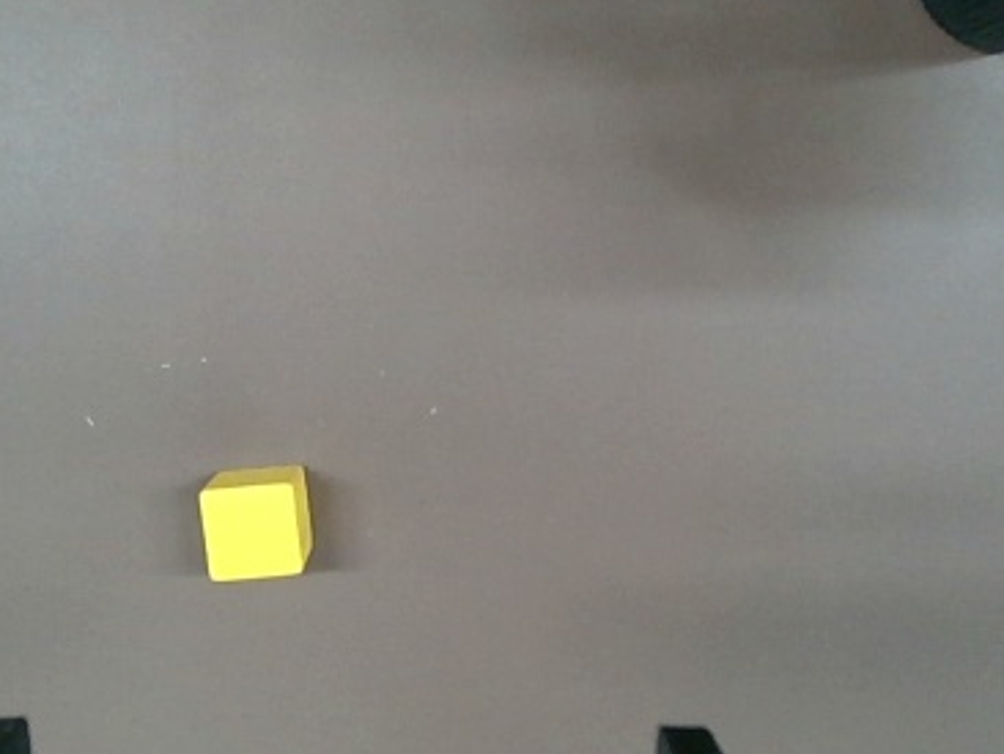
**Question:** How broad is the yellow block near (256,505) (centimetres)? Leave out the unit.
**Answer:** 5.4

